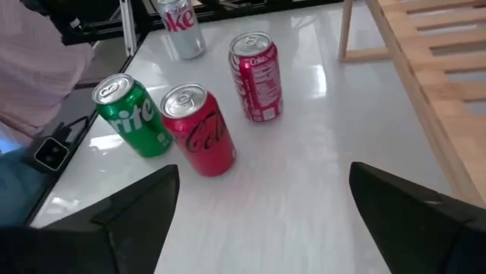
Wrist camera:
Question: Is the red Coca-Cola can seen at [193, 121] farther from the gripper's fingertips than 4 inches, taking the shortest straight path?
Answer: Yes

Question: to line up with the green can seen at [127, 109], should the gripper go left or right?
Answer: Left

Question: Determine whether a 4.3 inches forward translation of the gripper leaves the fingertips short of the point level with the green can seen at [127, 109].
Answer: Yes

